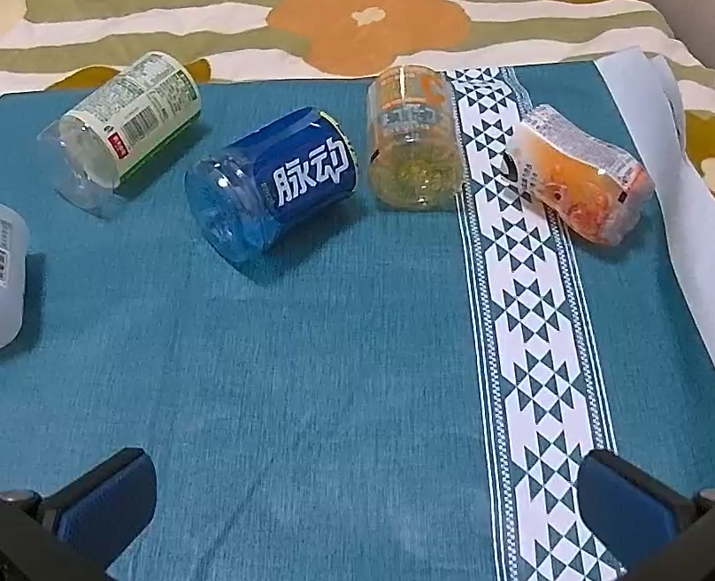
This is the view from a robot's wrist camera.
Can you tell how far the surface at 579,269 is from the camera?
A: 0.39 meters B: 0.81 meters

A

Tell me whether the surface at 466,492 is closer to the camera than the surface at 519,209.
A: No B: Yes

B

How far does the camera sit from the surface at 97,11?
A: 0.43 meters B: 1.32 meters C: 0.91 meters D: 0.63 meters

C

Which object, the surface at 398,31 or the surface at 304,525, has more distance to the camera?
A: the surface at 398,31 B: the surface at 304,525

A

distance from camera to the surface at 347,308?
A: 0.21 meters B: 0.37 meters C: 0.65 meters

B

